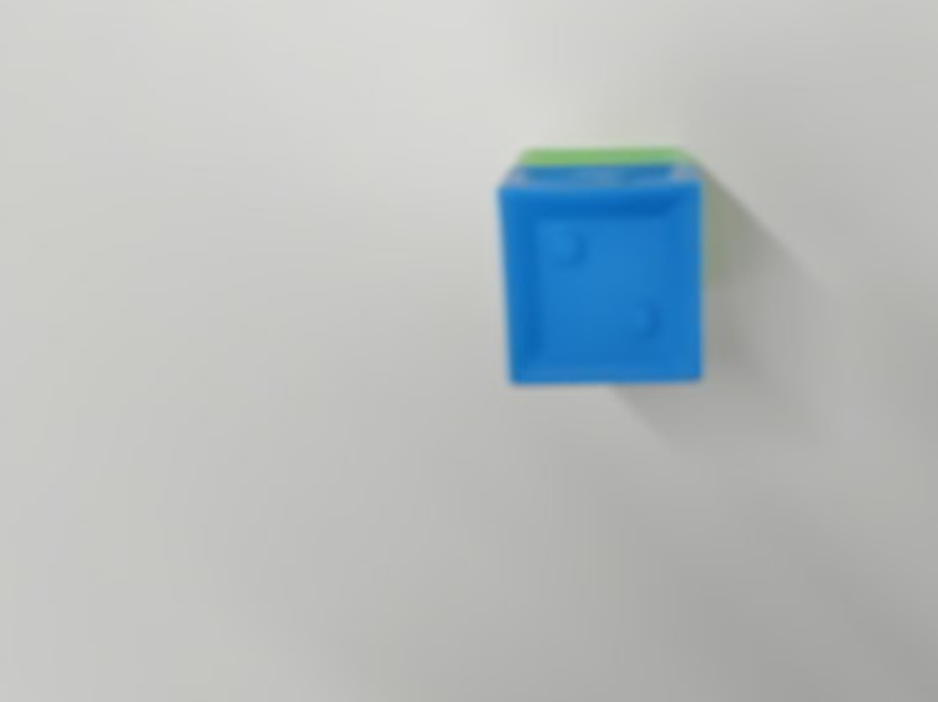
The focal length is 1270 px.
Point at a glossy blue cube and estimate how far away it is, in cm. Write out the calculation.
Pixel: (600, 224)
Endpoints: (505, 267), (700, 267)
Apparent size = 700 - 505 = 195 px
Physical size: about 5.2 cm
Depth = focal length * physical size / apparent size = 1270 * 5.2 / 195 = 33.9 cm
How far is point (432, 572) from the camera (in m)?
0.474
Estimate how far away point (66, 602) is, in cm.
47.6
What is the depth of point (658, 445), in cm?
46.1
